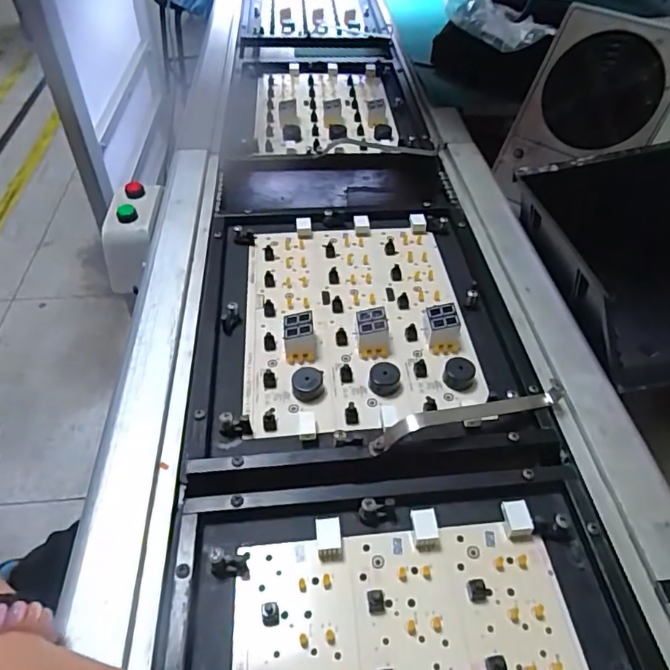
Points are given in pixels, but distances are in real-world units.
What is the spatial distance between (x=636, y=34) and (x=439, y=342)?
1.312ft

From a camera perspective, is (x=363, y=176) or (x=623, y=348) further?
(x=363, y=176)

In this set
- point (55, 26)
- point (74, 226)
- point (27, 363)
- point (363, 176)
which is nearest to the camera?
point (363, 176)

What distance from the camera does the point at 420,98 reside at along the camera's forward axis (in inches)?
27.34

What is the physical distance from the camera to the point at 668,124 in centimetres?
52.8

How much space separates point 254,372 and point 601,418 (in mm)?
232

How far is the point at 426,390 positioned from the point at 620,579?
0.508ft

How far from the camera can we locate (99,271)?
161.7 cm

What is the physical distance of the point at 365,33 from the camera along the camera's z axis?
82.6cm

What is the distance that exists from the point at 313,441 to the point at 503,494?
0.383ft

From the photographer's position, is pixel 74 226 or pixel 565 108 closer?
pixel 565 108

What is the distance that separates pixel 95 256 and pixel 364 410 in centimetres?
151.2

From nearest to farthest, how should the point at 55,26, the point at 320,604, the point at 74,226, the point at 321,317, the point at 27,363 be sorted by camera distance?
1. the point at 320,604
2. the point at 321,317
3. the point at 55,26
4. the point at 27,363
5. the point at 74,226

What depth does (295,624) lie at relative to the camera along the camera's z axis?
26.8cm

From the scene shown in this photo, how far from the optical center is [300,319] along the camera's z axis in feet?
1.246

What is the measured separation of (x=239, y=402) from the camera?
1.167ft

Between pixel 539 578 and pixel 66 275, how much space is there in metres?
1.628

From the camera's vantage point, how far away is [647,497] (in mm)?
301

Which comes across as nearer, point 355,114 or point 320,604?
point 320,604

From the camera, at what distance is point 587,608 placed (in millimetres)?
273

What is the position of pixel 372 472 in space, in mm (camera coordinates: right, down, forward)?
(22, 81, 314)

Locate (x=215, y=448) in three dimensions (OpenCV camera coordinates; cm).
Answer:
(-7.4, 7.0, 33.5)

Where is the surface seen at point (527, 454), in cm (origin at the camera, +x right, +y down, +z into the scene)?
(11.8, 7.3, 32.2)
